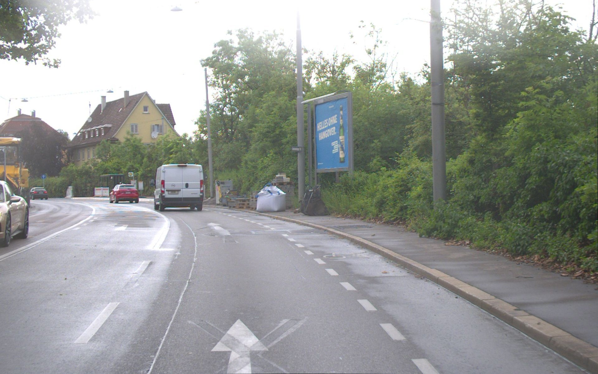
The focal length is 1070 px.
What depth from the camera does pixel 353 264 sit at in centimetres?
1735

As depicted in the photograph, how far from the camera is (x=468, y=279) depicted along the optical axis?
546 inches

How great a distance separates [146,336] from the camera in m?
10.1

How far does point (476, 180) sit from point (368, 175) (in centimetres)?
1519

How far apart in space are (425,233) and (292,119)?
120 ft

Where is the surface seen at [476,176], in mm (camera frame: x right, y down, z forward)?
(3819, -132, 22766)

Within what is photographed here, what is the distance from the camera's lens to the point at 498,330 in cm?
1037

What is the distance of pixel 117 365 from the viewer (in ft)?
28.2

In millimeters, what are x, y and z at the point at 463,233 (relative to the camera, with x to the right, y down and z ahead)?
(3209, 956, 20503)

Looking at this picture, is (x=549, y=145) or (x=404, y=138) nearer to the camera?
(x=549, y=145)

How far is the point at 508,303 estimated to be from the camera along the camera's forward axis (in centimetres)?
1141

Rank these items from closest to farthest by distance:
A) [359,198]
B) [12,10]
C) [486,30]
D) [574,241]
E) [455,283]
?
[455,283] → [574,241] → [486,30] → [12,10] → [359,198]

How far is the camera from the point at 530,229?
16.2 meters

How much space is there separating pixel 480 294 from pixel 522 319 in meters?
1.95

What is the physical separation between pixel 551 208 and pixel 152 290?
21.1ft

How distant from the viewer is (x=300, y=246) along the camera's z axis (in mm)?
21410

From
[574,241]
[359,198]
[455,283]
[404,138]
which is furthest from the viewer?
[404,138]

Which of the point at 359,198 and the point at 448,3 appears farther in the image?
the point at 359,198

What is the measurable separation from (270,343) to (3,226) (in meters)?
13.8

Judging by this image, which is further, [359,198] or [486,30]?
[359,198]

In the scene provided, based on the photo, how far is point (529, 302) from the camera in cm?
1143

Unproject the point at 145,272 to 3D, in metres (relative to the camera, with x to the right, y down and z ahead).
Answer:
(-2.28, 1.34, 16.05)

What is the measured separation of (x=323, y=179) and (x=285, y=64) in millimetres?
31112
